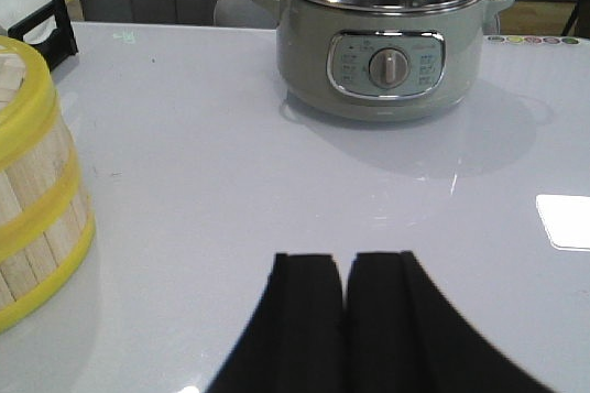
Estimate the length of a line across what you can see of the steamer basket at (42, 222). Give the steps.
True size ≈ 18.1 cm
Edge pixels: (42, 57), (42, 303)
Apparent size = 303 - 57 = 246 px
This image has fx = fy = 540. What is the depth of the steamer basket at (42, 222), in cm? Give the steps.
Distance from the camera = focal length * true size / apparent size = 540 * 18.1 / 246 = 39.7 cm
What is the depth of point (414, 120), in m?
0.633
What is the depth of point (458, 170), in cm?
55.0
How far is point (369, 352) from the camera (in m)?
0.088
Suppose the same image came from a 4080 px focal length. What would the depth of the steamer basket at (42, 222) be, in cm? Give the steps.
Distance from the camera = focal length * true size / apparent size = 4080 * 18.1 / 246 = 300.2 cm
